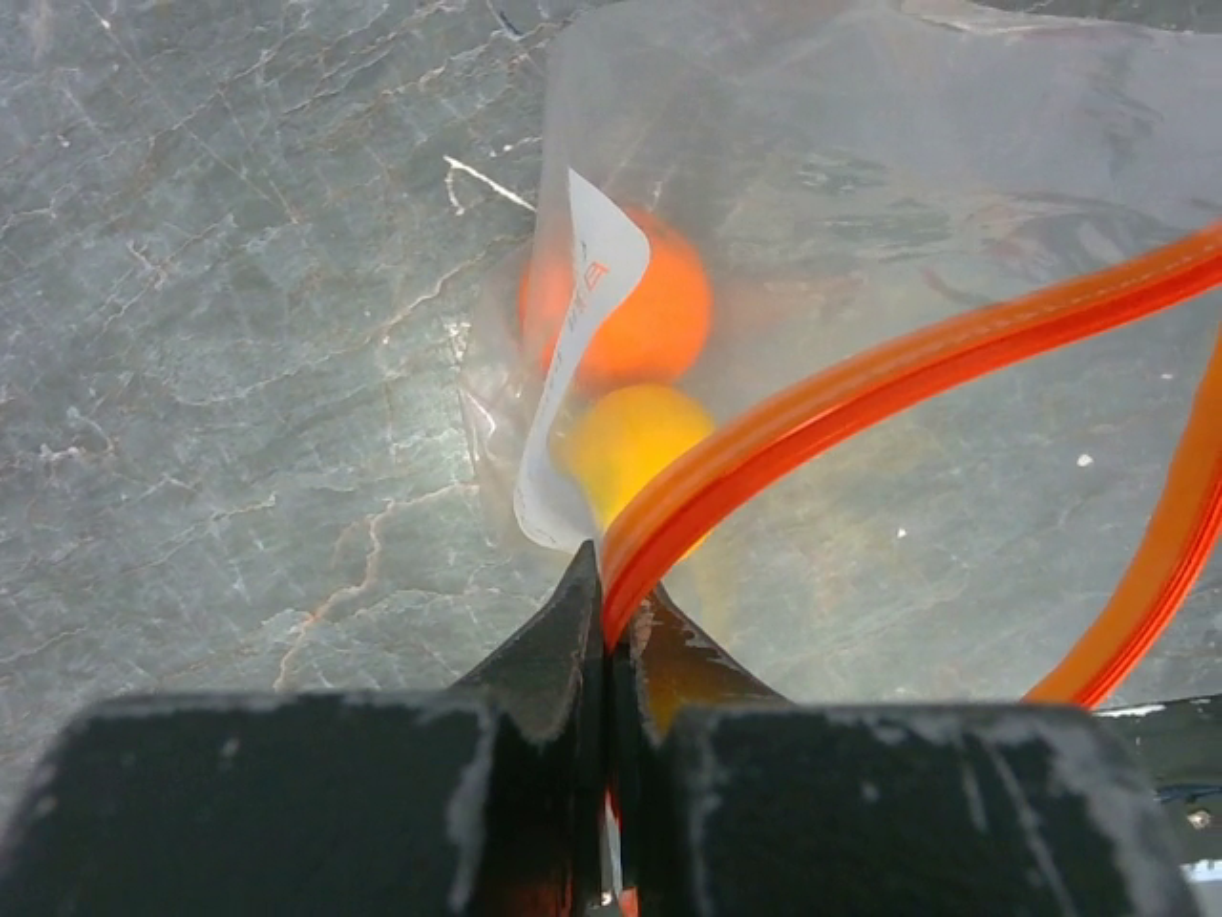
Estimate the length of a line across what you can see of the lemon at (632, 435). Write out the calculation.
Real size ≈ 6.4 cm
Endpoints: (580, 483), (681, 392)
Size in the image = √((681 − 580)² + (483 − 392)²) = 136 px
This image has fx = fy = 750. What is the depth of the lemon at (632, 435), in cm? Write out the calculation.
Distance from the camera = focal length × real size ÷ size in the image = 750 × 6.4 ÷ 136 = 35.3 cm
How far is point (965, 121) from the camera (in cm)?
32.9
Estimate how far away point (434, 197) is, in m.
0.332
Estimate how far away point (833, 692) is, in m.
0.405
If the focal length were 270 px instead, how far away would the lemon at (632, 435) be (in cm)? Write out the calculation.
Distance from the camera = focal length × real size ÷ size in the image = 270 × 6.4 ÷ 136 = 12.7 cm
